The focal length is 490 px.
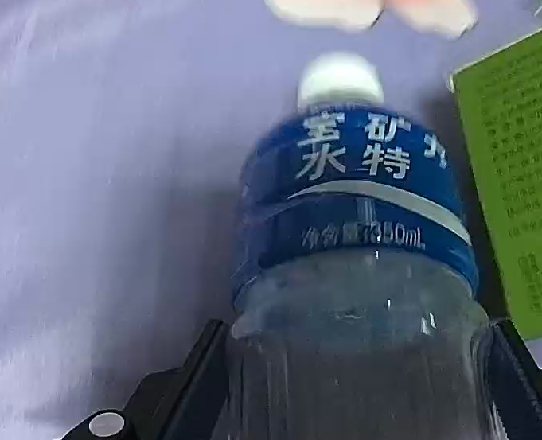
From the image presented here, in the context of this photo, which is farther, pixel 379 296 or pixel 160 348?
pixel 160 348

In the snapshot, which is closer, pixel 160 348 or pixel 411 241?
pixel 411 241

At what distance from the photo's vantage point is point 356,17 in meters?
0.220

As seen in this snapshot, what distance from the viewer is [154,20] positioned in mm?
201

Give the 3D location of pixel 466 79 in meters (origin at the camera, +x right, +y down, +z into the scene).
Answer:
(0.067, -0.049, 0.155)

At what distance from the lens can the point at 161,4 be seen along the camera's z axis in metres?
0.203

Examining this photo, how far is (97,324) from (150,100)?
0.087m

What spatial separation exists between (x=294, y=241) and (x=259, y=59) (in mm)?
125

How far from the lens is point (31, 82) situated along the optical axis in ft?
0.582

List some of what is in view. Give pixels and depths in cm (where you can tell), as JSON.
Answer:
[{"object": "purple flowered cloth", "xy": [13, 89], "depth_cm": 17.5}, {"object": "clear water bottle", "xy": [356, 186]}]

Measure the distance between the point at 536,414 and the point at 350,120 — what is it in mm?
75

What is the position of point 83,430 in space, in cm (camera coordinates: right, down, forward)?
(-3.4, 3.6, 7.5)

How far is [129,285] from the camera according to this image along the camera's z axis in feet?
0.512

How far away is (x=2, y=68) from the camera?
0.176 metres

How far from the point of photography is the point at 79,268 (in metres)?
0.155

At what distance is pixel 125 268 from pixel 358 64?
5.14 inches

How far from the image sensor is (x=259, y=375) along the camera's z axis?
0.092 metres
